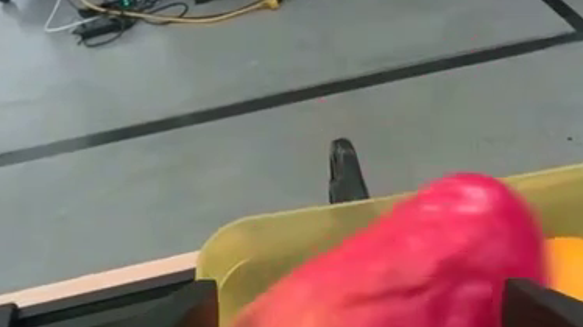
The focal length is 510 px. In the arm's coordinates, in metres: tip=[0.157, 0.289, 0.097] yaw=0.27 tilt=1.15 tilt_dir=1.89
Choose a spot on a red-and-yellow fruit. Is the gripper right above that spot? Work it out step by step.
Red-and-yellow fruit: at (382, 316)
Where the gripper would land: (368, 306)
Error right in the picture: about 0.003 m
Error up in the picture: about -0.001 m
Picture right, in the arm's axes = (cos(yaw), sin(yaw)) = (cos(0.27), sin(0.27)) = (0.964, 0.267)
Picture up, in the arm's axes = (-sin(yaw), cos(yaw)) = (-0.267, 0.964)
Move = error right * picture right + error up * picture up = 0.003 * (0.964, 0.267) + (-0.001) * (-0.267, 0.964) = (0.003, 0.000) m
Target = tip + move = (0.157, 0.289) + (0.003, 0.000) = (0.160, 0.289) m
Distance to move = sqrt(0.003^2 + 0.000^2) = 0.003 m
Lined up (within 0.02 m)? 0.003 < 0.02, so yes
